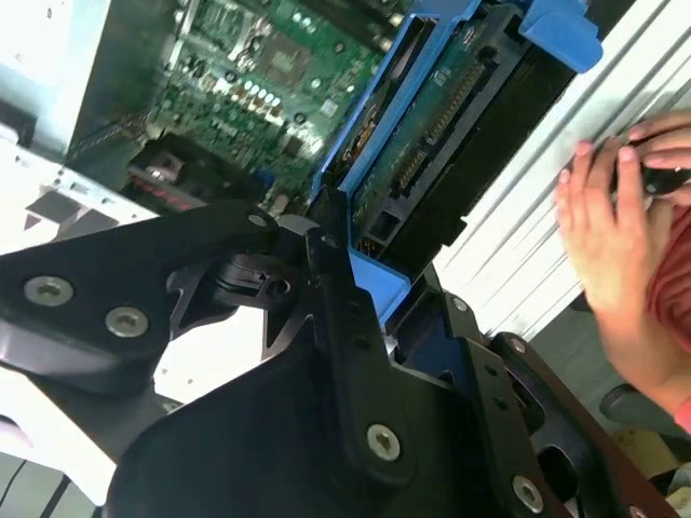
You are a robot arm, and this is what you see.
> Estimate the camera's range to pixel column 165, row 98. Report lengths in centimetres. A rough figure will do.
41 centimetres.
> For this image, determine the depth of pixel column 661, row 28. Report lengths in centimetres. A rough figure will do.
40 centimetres.
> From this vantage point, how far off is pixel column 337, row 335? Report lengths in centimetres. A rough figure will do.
8 centimetres.
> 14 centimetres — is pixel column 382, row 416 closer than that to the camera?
Yes.
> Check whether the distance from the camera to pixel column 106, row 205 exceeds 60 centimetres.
No.
